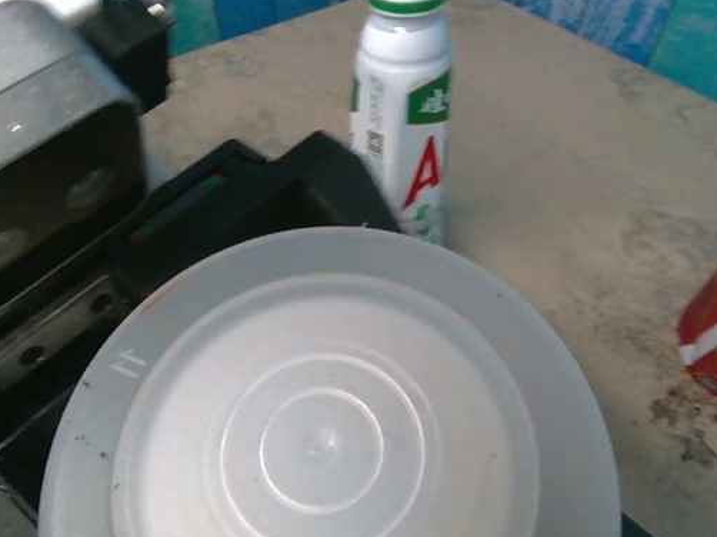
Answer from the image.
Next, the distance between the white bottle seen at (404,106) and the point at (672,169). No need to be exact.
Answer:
Straight line: 30 cm.
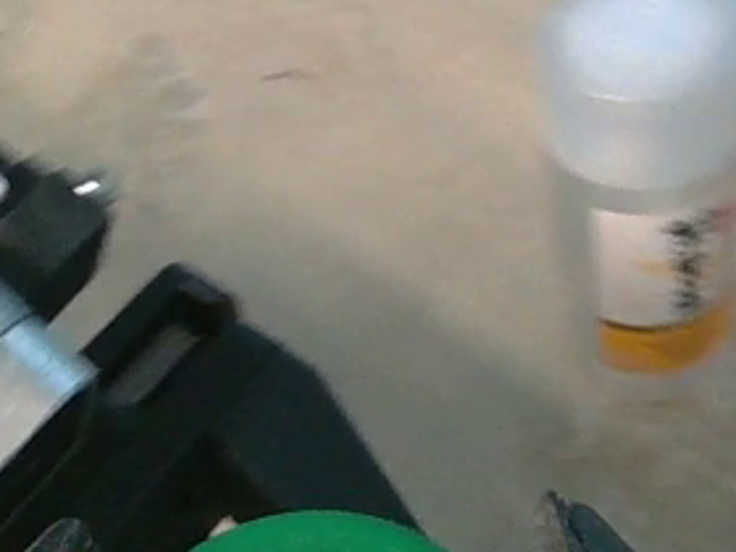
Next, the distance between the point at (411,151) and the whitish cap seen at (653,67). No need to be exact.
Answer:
Straight line: 21 cm.
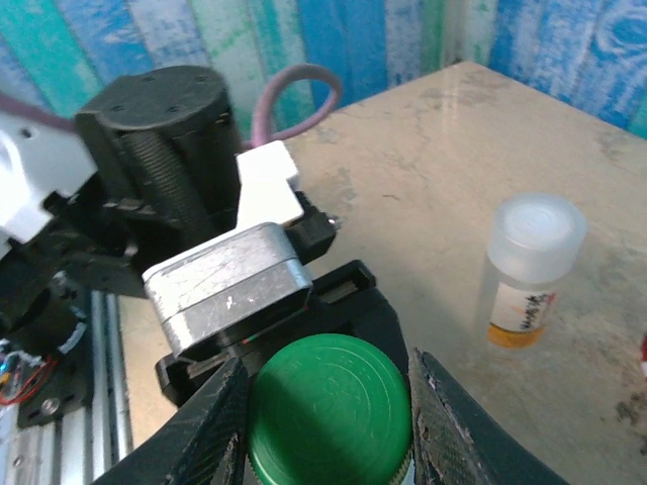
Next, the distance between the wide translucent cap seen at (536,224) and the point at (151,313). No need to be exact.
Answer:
Straight line: 41 cm.
